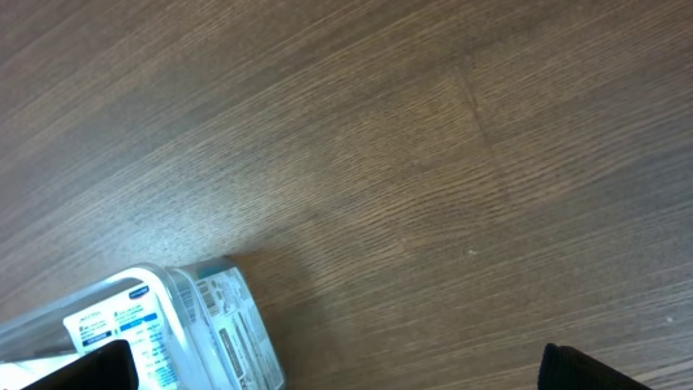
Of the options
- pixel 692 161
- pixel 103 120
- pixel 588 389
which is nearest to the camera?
pixel 588 389

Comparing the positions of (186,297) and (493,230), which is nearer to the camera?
(186,297)

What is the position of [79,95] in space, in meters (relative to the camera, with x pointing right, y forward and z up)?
(-0.218, 0.345, 0.081)

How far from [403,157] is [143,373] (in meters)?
0.20

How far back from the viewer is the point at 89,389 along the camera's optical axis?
76 mm

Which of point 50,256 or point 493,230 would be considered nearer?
point 493,230

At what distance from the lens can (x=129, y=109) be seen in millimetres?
334

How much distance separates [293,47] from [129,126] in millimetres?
147

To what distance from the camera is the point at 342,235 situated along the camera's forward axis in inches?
11.59

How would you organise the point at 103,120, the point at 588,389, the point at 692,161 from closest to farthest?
the point at 588,389 < the point at 692,161 < the point at 103,120

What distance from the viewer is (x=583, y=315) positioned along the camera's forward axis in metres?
0.26

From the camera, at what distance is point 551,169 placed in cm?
26.1

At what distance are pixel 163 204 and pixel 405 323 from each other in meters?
0.20

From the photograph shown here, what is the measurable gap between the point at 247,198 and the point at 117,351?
0.23 metres

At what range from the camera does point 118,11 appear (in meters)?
0.33

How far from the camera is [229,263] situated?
316mm

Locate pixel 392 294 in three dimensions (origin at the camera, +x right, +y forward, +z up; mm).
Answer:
(31, 287, -68)

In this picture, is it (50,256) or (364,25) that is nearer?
(364,25)

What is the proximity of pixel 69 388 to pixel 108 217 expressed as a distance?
30.8 centimetres

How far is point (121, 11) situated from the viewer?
33.3 cm

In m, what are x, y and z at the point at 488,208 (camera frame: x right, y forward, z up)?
(0.091, 0.270, -0.009)

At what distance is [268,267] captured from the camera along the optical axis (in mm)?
308

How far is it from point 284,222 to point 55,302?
224 millimetres
